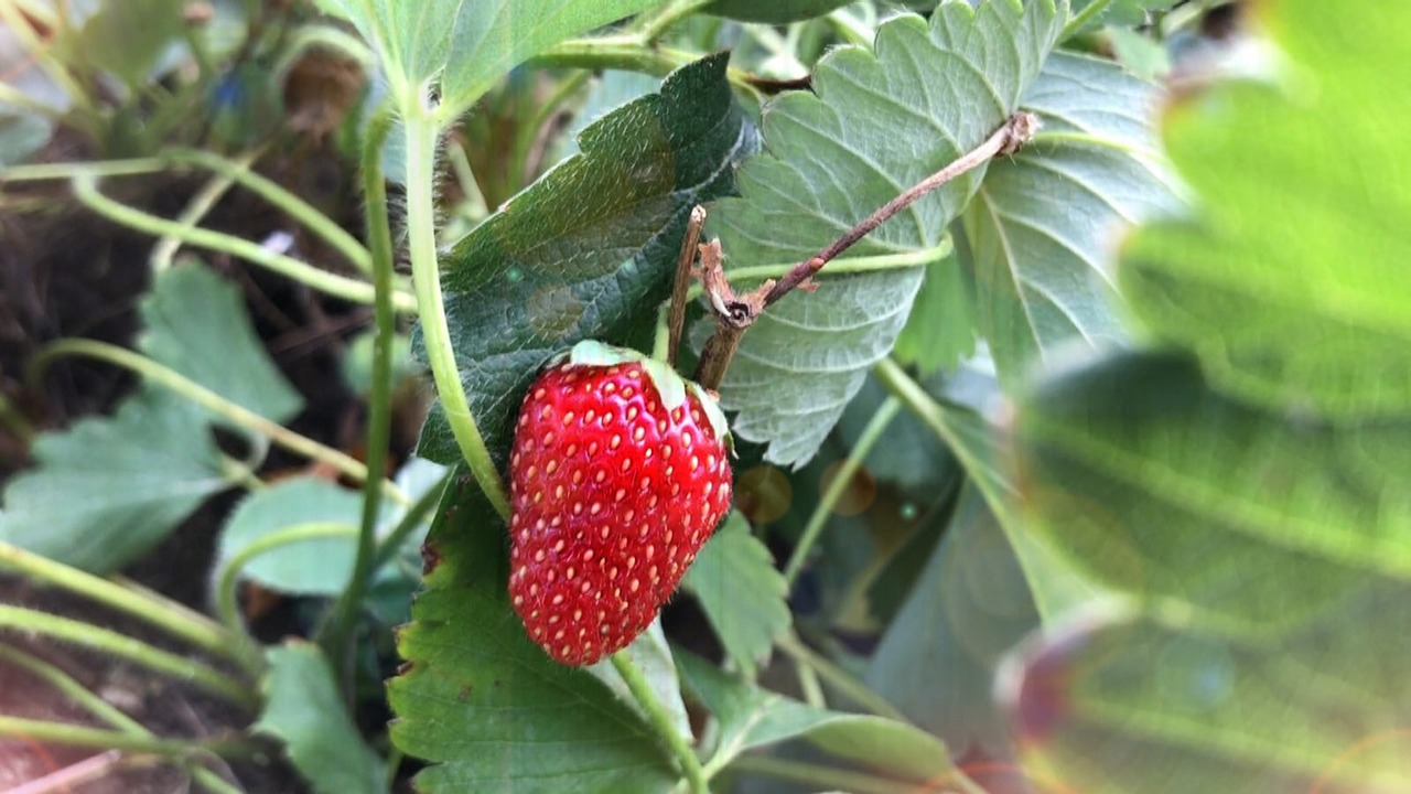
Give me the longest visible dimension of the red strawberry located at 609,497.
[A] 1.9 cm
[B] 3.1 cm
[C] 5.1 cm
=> [B] 3.1 cm
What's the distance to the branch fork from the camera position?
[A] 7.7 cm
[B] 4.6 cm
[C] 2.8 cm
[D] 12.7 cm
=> [D] 12.7 cm
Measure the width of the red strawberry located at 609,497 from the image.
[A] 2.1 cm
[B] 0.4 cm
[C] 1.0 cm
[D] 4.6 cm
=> [A] 2.1 cm
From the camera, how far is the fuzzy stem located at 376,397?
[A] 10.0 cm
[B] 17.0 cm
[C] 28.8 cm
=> [B] 17.0 cm
